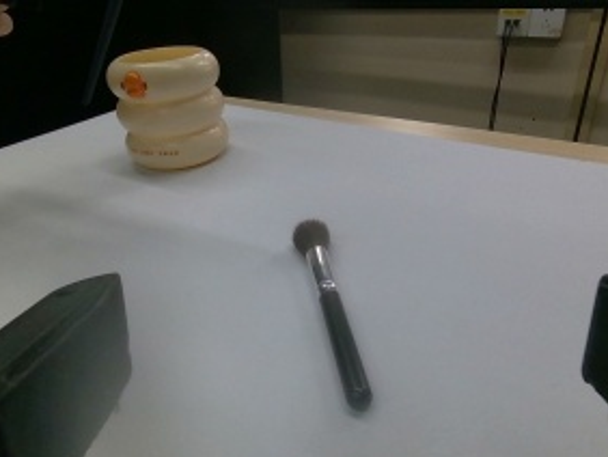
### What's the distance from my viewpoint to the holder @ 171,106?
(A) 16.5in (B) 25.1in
A

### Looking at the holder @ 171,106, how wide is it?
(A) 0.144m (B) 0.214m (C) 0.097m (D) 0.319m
C

